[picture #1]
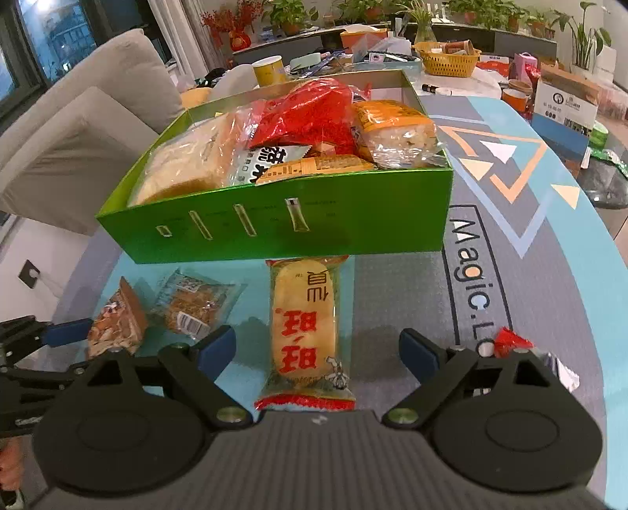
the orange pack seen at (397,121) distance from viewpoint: 14.7 centimeters.
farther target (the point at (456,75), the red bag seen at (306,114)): The point at (456,75).
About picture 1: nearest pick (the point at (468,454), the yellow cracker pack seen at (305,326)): The point at (468,454).
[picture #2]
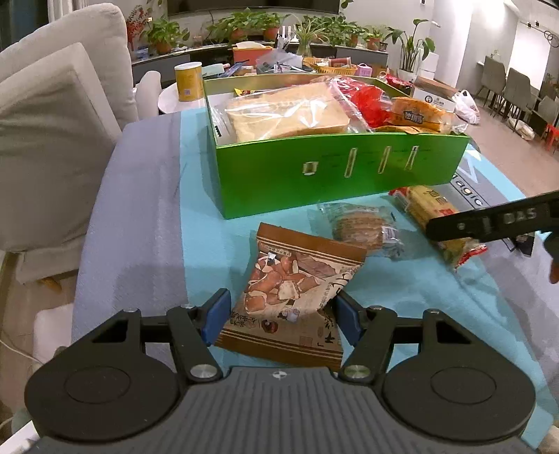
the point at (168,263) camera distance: 18.2 centimeters.
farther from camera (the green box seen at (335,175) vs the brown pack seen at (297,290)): The green box.
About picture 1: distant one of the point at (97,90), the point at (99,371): The point at (97,90).
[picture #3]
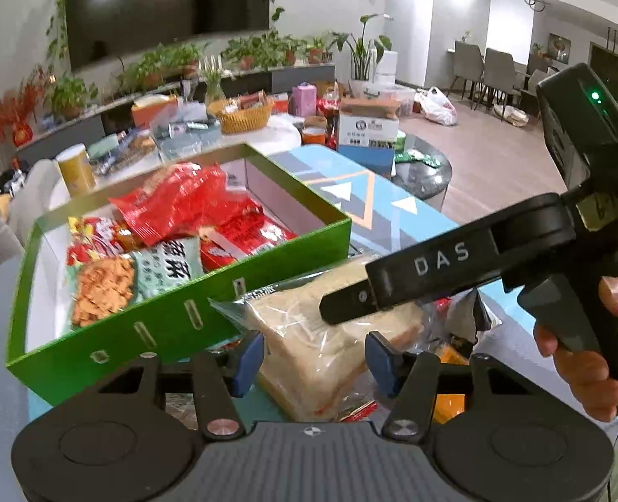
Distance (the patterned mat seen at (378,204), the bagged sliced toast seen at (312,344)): 25.5 centimeters.
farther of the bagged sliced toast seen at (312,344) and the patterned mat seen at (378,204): The patterned mat.
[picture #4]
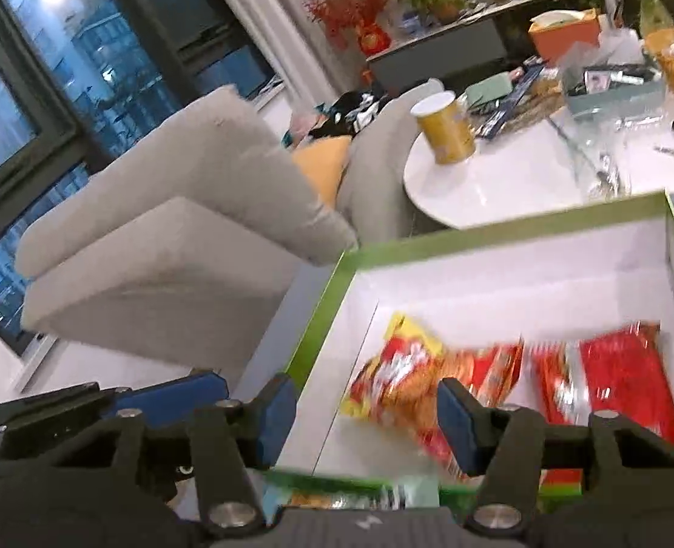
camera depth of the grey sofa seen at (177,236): 44.5 centimeters.
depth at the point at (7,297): 100.3 centimeters.
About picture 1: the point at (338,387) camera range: 13.4 centimeters.
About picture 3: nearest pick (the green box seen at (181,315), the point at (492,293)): The green box seen at (181,315).
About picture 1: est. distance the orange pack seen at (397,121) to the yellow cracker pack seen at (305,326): 12.4 centimeters.
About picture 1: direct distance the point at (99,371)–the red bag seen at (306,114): 22.3 centimeters.
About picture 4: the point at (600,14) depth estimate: 78.1 centimeters.
